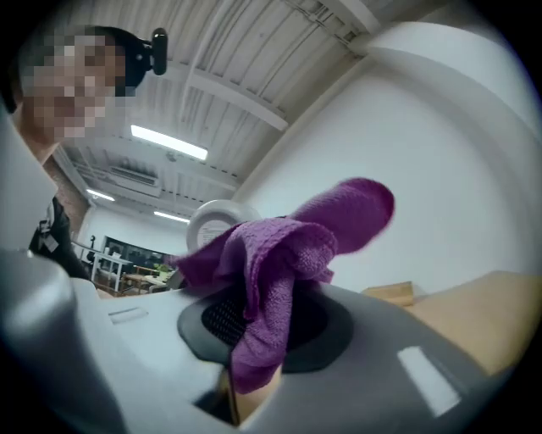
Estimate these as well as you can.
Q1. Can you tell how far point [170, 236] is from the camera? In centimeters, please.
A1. Approximately 345.2 cm.

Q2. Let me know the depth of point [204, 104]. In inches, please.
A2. I'd estimate 53.7 in.

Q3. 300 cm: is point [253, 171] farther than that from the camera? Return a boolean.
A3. False

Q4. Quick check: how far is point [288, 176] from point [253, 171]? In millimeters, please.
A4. Just about 871 mm.

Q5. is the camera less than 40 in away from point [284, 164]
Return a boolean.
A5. False

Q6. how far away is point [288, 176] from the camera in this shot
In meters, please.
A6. 1.426 m, roughly.

